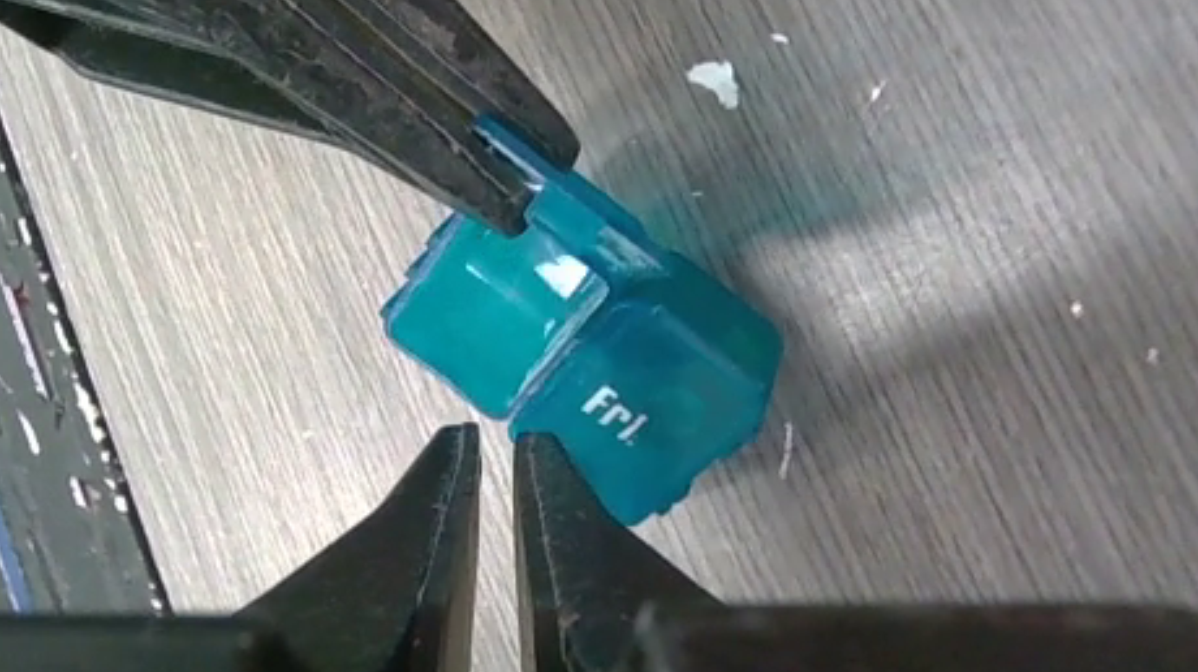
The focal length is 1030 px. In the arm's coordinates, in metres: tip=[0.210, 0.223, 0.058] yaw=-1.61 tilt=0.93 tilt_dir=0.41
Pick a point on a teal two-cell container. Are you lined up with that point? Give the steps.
Teal two-cell container: pixel (579, 332)
Going straight down, the gripper lands at: (631, 410)
Offset right in the image ≈ 0.010 m, ignoring height (the point only appears left of the landing spot because of the viewpoint)
Offset up in the image ≈ 0.017 m
Image right, in the arm's axes = (cos(yaw), sin(yaw)) = (cos(-1.61), sin(-1.61)) = (-0.039, -0.999)
Image up, in the arm's axes = (-sin(yaw), cos(yaw)) = (0.999, -0.039)
Move = offset right × image right + offset up × image up = 0.010 × (-0.039, -0.999) + 0.017 × (0.999, -0.039) = (0.017, -0.011) m
New position = tip + move = (0.210, 0.223) + (0.017, -0.011) = (0.227, 0.212) m
Distance to move = √(0.017² + (-0.011)²) = 0.02025 m
Lined up (within 0.02 m)? 0.02025 ≥ 0.02, so no
